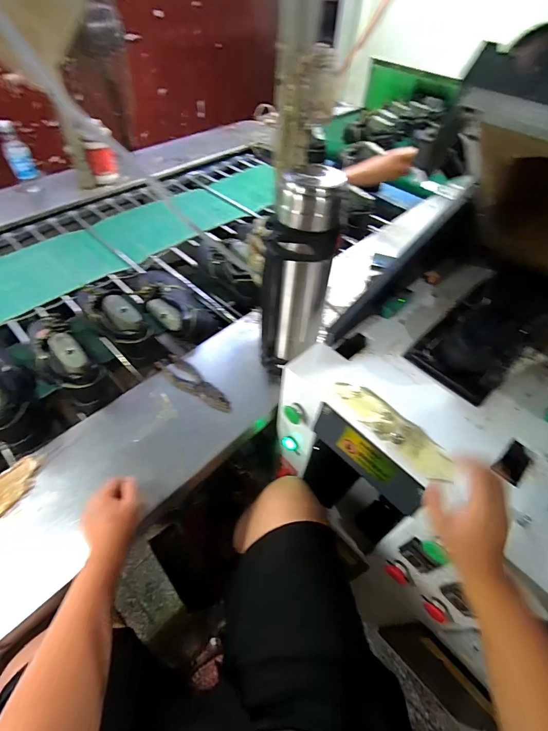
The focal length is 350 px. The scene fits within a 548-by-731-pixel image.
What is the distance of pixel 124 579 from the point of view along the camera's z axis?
3.782 ft

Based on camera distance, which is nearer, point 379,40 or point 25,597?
point 25,597

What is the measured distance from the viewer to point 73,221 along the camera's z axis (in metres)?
1.272

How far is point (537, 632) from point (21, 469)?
0.771 m

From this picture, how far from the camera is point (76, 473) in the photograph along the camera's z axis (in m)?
0.620

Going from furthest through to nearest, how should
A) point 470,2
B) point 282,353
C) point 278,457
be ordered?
point 470,2, point 278,457, point 282,353

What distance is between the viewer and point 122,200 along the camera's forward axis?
140.1 centimetres

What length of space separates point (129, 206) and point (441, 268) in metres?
1.195

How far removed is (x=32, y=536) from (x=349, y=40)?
281.0 cm

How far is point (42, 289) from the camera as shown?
3.314 ft

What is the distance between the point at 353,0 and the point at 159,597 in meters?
3.056

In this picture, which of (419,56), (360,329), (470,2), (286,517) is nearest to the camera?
(286,517)

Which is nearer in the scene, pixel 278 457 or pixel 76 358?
pixel 76 358

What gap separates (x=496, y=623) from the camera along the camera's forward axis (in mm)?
362

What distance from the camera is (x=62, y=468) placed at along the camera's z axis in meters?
0.624

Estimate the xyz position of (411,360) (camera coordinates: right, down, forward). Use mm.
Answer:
(250, -10, 637)

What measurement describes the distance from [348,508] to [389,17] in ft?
8.131

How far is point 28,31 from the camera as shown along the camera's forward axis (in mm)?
274

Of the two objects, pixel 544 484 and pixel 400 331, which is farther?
pixel 400 331

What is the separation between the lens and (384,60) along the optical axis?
2028 millimetres

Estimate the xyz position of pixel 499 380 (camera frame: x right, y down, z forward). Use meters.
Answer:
(0.382, 0.026, 0.593)

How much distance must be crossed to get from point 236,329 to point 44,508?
528 mm

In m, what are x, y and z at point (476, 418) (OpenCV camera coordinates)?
(0.325, 0.085, 0.562)
